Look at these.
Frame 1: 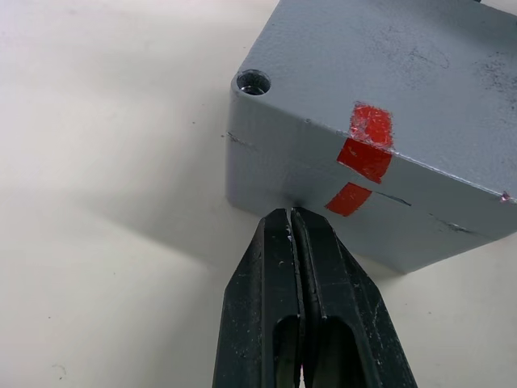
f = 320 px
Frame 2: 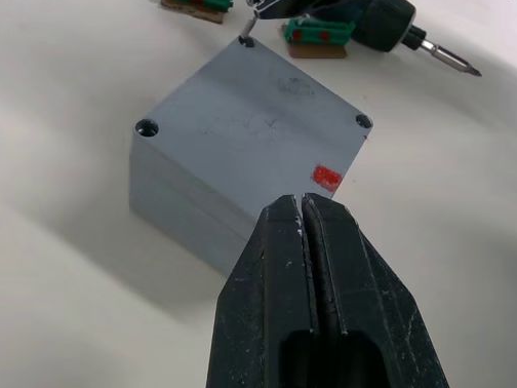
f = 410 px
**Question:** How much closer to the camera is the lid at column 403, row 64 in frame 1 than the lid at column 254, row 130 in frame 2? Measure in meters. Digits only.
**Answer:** 0.074

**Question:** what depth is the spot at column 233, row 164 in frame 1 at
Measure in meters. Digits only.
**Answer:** 0.090

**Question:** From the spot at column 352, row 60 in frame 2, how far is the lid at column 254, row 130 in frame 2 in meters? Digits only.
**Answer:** 0.162

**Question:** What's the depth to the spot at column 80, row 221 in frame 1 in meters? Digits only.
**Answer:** 0.106

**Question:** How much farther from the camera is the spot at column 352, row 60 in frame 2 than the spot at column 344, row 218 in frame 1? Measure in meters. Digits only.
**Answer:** 0.191

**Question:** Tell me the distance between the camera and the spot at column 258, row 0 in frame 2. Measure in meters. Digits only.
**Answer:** 0.161

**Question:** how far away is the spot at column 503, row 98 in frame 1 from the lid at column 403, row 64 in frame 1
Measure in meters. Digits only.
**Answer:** 0.027

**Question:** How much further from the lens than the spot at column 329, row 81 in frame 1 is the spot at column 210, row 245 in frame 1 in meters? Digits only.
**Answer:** 0.035

